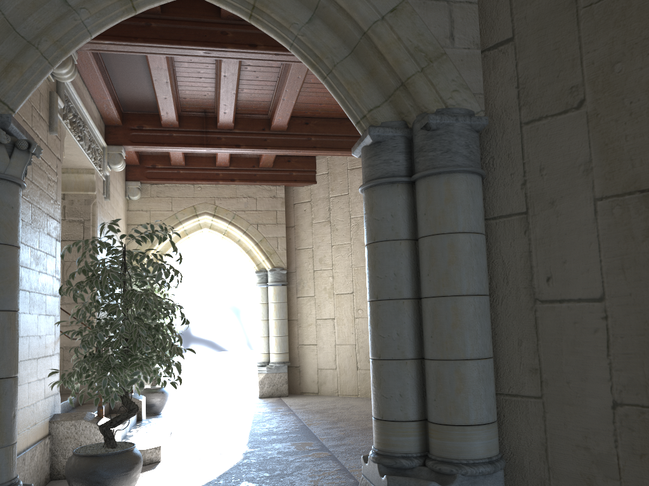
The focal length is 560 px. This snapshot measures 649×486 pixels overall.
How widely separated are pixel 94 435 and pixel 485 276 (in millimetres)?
2957

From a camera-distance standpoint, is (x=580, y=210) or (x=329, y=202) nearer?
(x=580, y=210)

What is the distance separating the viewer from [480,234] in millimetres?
2104

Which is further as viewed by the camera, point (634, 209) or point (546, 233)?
point (546, 233)

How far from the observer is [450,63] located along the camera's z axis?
7.10 feet

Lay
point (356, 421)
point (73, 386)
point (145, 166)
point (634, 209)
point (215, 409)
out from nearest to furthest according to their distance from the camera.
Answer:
point (634, 209), point (73, 386), point (356, 421), point (215, 409), point (145, 166)

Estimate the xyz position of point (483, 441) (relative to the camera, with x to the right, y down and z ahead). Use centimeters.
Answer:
(57, 62, 200)

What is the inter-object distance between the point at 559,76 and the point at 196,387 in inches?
324

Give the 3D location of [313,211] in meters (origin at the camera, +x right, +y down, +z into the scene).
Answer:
(-0.16, -0.82, 7.91)

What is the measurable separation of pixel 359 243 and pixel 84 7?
560 centimetres

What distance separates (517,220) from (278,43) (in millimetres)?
2636

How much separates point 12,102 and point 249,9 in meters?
0.96

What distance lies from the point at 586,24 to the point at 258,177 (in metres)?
6.10

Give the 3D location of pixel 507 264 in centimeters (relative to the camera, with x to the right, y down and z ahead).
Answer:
(70, -2, 215)

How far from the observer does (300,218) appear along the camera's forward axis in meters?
8.02

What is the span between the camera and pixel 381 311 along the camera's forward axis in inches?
86.6

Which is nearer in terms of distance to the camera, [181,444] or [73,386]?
[73,386]

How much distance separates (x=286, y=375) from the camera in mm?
7651

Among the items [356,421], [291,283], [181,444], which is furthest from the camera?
[291,283]

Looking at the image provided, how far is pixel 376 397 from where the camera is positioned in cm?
220

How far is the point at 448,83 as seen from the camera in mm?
2154

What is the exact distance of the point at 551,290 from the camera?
79.1 inches

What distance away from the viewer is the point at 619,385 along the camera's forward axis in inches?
71.6
